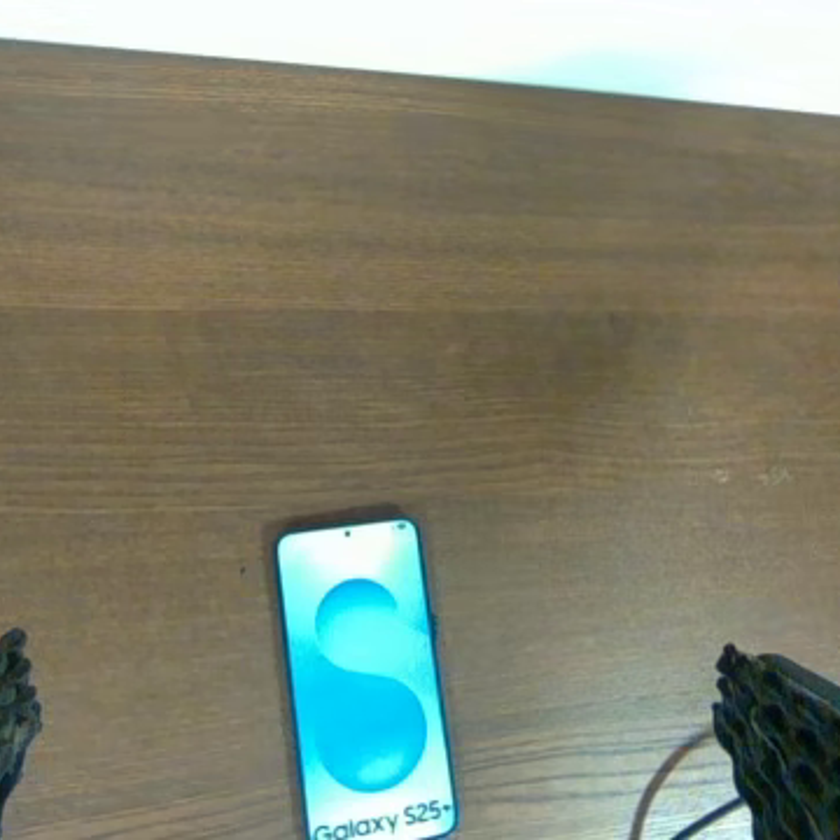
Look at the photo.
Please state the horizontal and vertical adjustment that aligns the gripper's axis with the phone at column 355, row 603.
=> 1.7 centimetres left and 17.8 centimetres down
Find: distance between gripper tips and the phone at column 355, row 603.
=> 29.3 centimetres
